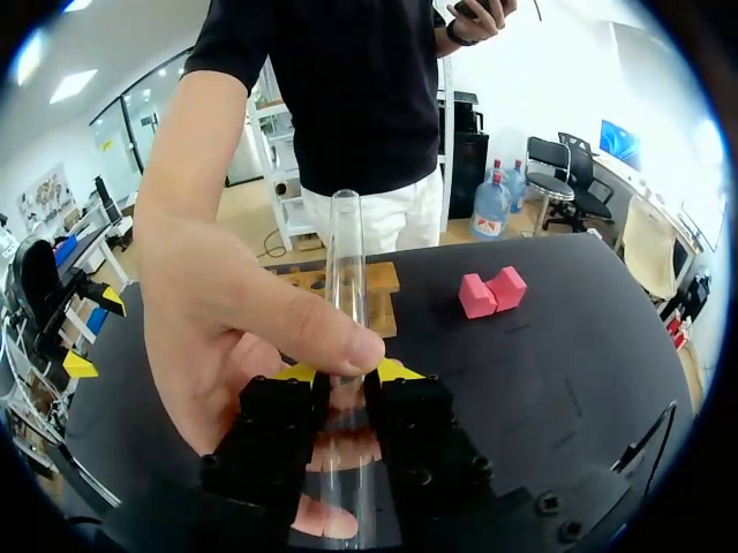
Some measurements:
what is distance of the rack seen at (381, 288) to the camera
8.7 inches
How far back from the lens is the surface at (362, 388)?
3.6 inches
Is the surface at (276, 168) nearer the camera than the surface at (288, 258), or is it the reverse?
the surface at (276, 168)
If I'm looking through this camera, how far away is the surface at (456, 149)?
55.9 inches
Range to the surface at (419, 358)?
9.8 inches
Camera-to-surface at (393, 134) range?
15.8 inches
